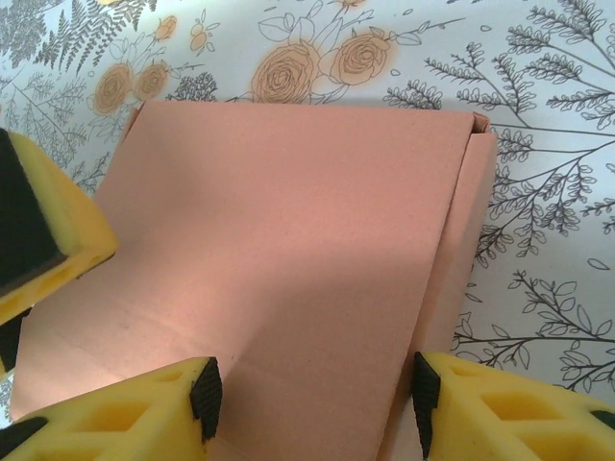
The estimated depth of point (256, 160) from the camera is 12.2 centimeters.
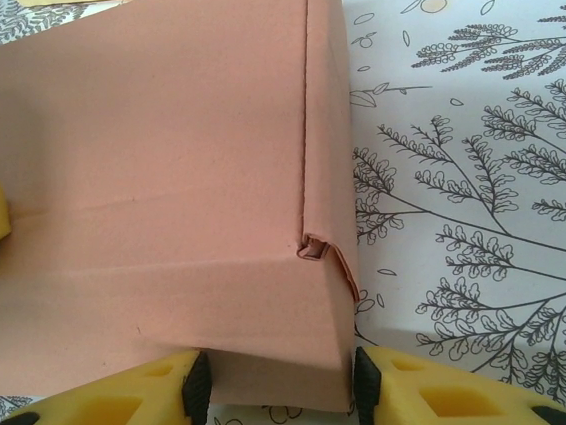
The estimated depth of point (90, 117) from the camera is 11.3 centimeters.
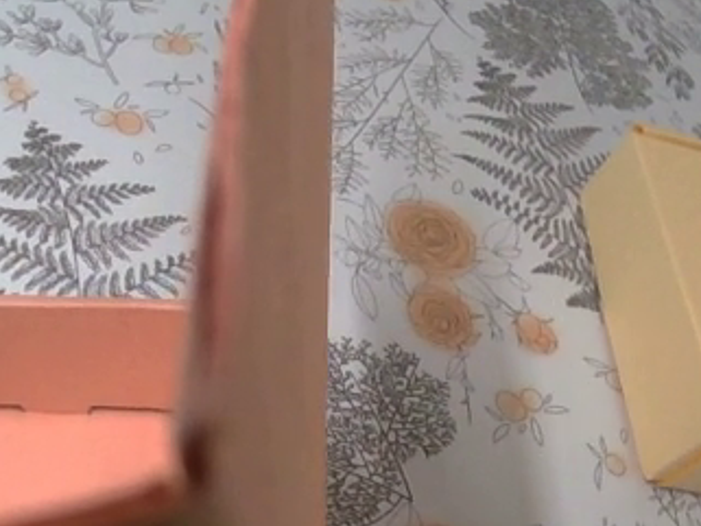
The estimated depth of point (156, 352) from the camera is 22.8 centimeters.
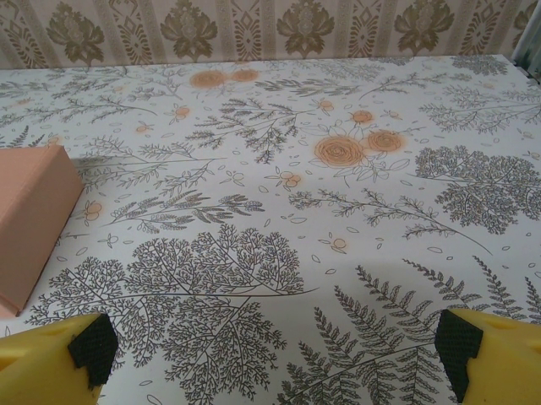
The estimated depth of point (145, 387) from the camera is 15.8 centimeters.
